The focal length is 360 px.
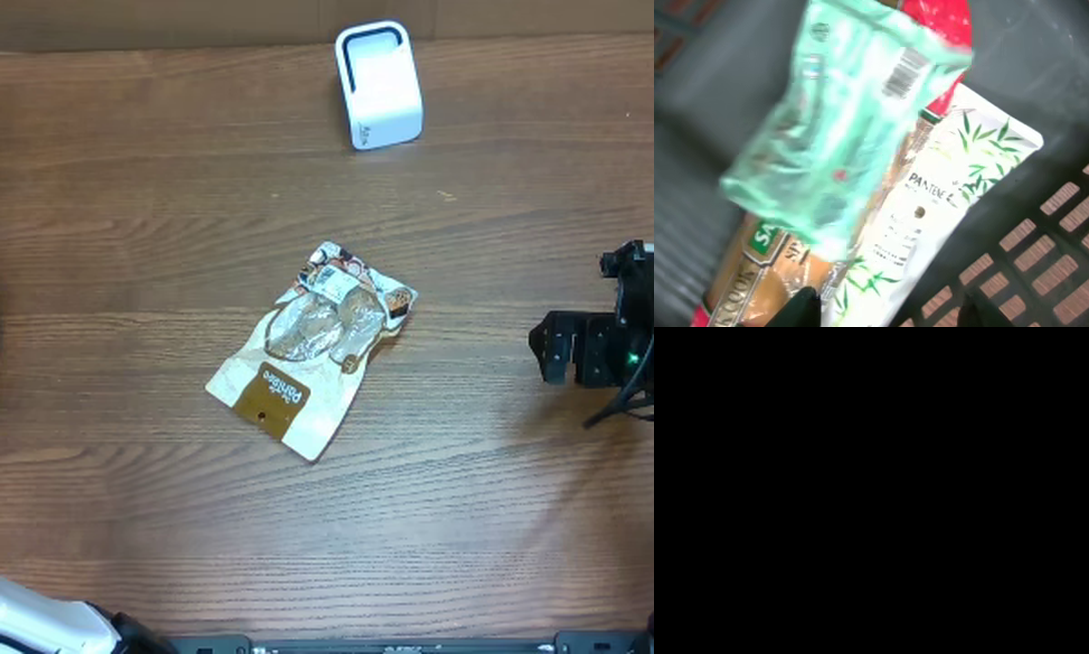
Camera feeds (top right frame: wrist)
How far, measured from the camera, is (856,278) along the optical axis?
0.676 ft

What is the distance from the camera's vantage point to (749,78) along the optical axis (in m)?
0.241

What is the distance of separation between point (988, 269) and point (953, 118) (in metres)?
0.104

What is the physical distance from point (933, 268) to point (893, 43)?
169mm

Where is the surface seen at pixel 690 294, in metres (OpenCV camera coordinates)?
(-0.136, 0.099, 0.273)

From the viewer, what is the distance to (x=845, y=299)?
0.209 meters

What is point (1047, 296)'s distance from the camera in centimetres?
19.2

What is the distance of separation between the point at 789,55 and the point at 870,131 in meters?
0.102

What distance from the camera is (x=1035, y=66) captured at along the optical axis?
23.9 centimetres

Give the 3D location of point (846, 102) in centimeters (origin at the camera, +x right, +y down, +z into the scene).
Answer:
(-1.1, -2.7, 16.6)

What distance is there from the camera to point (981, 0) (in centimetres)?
22.8

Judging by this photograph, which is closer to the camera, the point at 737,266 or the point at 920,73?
the point at 920,73

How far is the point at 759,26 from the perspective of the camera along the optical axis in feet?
0.763

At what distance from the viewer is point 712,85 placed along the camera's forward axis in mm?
242

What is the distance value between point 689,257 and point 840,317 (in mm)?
130

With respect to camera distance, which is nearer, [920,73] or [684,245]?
[920,73]

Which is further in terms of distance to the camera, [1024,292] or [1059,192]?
[1059,192]

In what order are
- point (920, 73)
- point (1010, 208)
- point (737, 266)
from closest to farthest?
1. point (920, 73)
2. point (737, 266)
3. point (1010, 208)

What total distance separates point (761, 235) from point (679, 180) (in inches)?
3.29

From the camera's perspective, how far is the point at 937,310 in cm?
24.7

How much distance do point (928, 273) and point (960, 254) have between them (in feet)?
0.091

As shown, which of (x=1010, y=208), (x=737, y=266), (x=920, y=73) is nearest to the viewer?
(x=920, y=73)

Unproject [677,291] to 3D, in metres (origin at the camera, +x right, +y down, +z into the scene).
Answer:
(-0.146, 0.096, 0.272)
